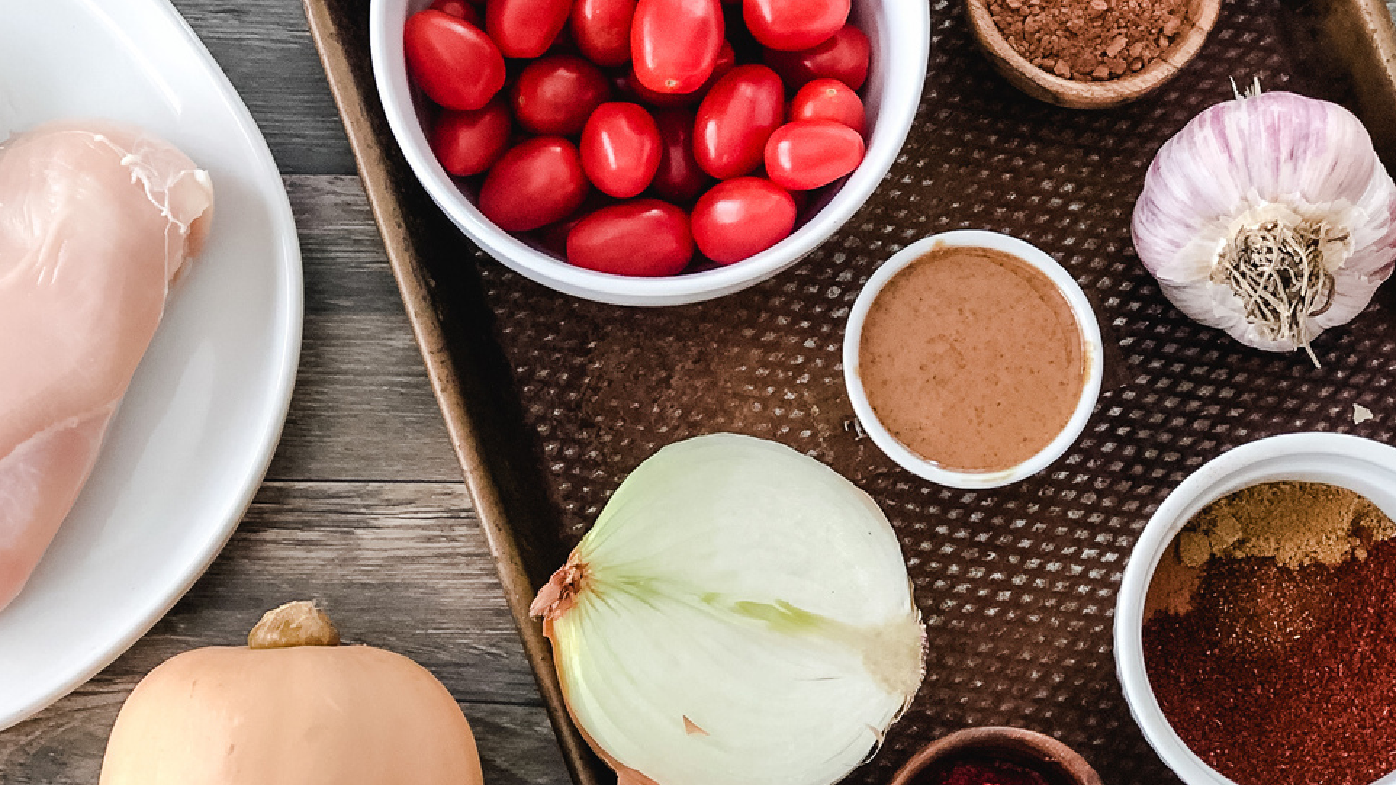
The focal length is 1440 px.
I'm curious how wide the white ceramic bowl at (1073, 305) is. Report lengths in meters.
0.064 meters.
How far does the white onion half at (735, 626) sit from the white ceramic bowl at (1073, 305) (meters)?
0.123 meters.
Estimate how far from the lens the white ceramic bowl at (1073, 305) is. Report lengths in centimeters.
35.9 centimeters.
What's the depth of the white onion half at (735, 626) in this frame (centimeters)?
31.8 centimeters.
